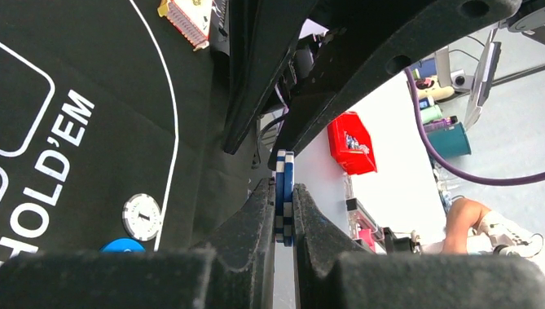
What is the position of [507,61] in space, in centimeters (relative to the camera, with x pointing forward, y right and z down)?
(264.8, 185.6, -73.1)

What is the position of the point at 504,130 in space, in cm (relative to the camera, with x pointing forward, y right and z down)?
(249.1, 171.0, -17.4)

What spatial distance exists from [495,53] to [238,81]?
2.413 ft

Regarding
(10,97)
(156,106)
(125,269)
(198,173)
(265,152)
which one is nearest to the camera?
(125,269)

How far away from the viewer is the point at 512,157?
95.11 inches

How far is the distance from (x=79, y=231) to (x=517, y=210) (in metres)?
2.74

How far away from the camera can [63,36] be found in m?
0.28

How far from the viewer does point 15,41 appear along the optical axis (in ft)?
0.81

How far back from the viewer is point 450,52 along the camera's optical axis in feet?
2.85

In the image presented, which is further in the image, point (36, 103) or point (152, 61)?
point (152, 61)

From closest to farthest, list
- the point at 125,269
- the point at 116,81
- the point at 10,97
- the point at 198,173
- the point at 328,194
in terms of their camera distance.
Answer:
the point at 125,269 < the point at 10,97 < the point at 116,81 < the point at 198,173 < the point at 328,194

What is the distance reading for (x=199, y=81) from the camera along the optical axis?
441mm

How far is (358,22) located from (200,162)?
0.29 meters

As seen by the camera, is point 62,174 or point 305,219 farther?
point 62,174

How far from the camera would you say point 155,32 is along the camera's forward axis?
1.278 feet

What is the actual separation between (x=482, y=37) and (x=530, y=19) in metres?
0.54

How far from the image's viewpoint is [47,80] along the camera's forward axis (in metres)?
0.26

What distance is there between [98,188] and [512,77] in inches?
119.70

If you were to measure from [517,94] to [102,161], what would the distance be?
9.952ft

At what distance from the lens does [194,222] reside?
0.36 m

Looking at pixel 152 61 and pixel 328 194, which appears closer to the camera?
pixel 152 61

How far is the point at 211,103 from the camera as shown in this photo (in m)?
0.45

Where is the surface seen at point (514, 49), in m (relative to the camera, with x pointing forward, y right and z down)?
(2.653, 1.916, -0.831)
